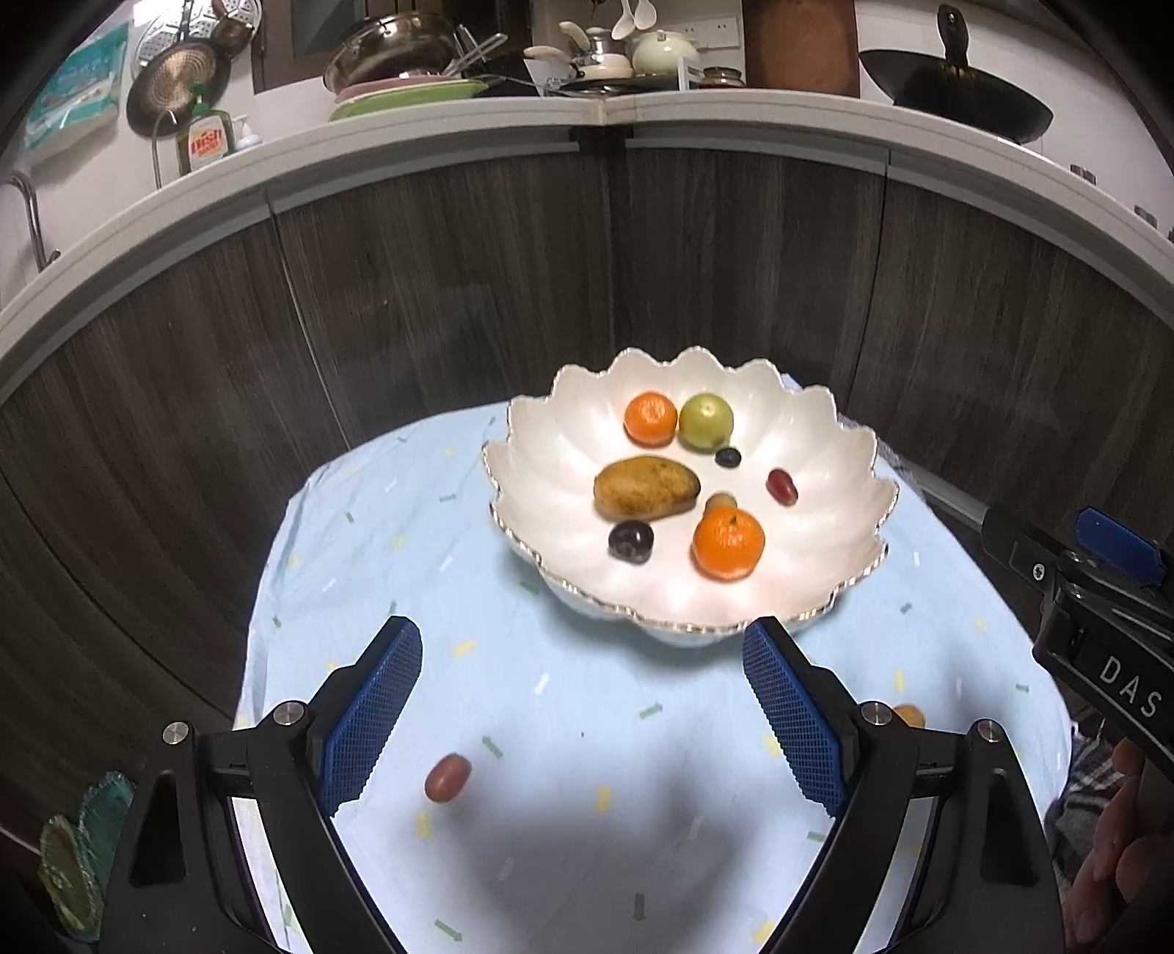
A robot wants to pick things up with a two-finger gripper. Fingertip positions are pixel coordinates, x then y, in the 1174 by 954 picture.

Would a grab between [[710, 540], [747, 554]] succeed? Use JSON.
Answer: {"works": false, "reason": "too_narrow"}

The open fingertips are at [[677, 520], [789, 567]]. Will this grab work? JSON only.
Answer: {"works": true}

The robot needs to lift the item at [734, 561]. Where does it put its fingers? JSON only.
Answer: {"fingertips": [[681, 530], [776, 565]]}

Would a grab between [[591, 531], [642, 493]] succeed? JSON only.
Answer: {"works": false, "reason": "misses"}

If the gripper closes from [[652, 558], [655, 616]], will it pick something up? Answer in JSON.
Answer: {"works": false, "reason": "finger_hits_object"}

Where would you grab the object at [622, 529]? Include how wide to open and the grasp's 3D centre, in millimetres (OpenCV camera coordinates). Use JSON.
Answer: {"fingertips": [[624, 516], [641, 586]], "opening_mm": 62, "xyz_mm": [35, 35, 303]}

